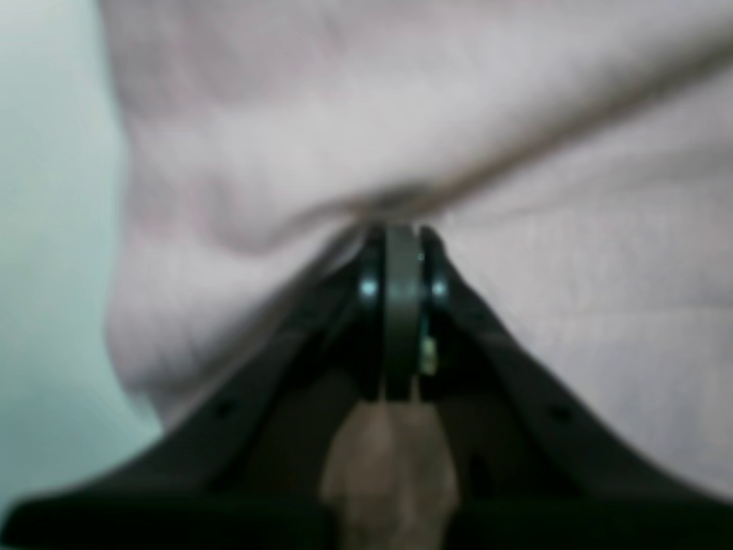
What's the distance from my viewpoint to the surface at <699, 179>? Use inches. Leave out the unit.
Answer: 4.3
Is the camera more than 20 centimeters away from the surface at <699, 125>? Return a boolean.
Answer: false
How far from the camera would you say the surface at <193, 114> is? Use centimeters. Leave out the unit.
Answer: 10.5
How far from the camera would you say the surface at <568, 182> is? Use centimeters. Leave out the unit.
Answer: 11.0
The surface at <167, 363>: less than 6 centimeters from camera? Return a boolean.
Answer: false
